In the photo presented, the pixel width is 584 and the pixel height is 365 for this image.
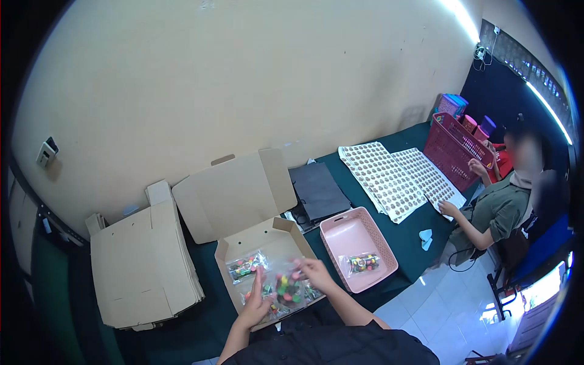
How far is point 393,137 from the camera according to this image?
1.250m

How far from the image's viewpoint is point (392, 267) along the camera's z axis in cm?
62.2

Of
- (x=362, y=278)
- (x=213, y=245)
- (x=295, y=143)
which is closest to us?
(x=362, y=278)

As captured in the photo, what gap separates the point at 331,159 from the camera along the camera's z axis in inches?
40.30

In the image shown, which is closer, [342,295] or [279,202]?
[342,295]

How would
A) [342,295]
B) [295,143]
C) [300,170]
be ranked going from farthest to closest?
[300,170] > [295,143] > [342,295]

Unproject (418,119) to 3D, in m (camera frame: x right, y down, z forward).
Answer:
(1.124, -0.602, 1.356)

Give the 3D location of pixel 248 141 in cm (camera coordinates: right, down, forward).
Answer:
(-19.3, -18.1, 74.2)

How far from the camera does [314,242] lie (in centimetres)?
75.4

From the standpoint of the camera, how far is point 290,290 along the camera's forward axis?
17.94 inches

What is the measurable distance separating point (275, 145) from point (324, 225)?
39.9 cm

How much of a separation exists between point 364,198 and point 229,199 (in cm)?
61.4

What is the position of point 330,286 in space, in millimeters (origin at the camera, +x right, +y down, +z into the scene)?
(87, 253, 412)

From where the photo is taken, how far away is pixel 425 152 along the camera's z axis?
112.0 cm

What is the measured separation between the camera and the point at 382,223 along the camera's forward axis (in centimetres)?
77.2

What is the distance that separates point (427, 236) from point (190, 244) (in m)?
1.096

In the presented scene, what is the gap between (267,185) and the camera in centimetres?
79.0

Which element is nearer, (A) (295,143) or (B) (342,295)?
(B) (342,295)

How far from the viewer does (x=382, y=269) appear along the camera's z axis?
25.85 inches

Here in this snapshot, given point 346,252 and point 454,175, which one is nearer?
point 346,252

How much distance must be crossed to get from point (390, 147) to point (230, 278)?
4.021ft

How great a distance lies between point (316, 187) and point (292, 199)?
0.131 meters

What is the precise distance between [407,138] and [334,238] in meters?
1.081
